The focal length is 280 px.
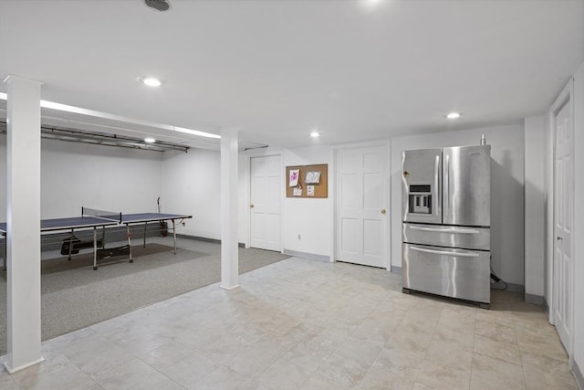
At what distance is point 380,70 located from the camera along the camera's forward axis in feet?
6.91

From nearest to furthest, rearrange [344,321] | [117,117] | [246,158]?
1. [344,321]
2. [117,117]
3. [246,158]

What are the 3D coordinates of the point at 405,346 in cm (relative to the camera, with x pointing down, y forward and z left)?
(133, 247, -99)

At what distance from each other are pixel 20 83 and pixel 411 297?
447cm

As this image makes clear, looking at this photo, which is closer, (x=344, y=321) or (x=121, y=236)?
(x=344, y=321)

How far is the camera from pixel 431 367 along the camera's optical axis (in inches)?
85.8

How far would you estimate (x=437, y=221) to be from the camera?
138 inches

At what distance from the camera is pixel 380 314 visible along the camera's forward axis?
3117 millimetres

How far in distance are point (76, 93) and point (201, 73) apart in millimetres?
1335

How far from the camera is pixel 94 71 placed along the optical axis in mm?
2102

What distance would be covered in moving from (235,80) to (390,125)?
7.83ft

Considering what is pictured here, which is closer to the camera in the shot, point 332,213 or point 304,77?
point 304,77

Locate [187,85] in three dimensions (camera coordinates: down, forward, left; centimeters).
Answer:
(-94, 242, 89)

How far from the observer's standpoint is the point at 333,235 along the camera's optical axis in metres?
5.39

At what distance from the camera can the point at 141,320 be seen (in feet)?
9.80

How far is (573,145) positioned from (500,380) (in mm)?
1817

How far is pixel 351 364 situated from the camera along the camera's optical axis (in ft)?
7.28

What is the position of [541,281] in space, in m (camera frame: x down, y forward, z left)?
(1.03, 3.37, -2.97)

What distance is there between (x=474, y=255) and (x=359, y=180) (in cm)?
225

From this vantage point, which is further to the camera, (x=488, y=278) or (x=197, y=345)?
(x=488, y=278)

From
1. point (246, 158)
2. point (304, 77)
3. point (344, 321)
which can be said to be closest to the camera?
point (304, 77)

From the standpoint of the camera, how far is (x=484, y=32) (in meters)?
1.59

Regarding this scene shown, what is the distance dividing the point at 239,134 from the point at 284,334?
3.12 meters
